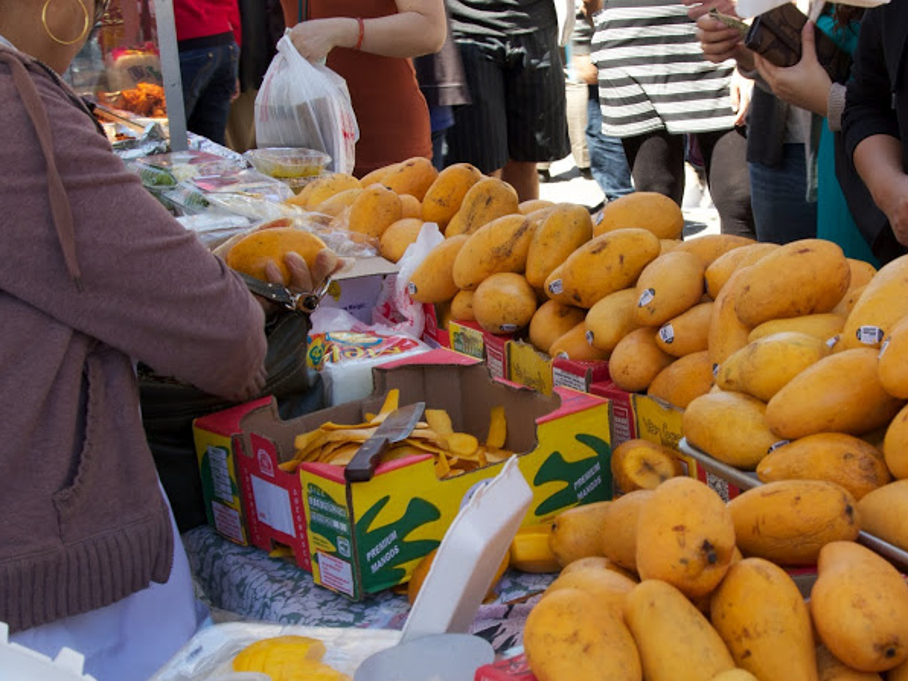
The overall length of the box with mango graphic @ [407, 479] works out to 41 centimetres.
Judging from the image, the plastic food container @ [288, 162] is about 14 centimetres long.
Between the box with mango graphic @ [407, 479] and the plastic food container @ [288, 162], the more distant from the lens is the plastic food container.
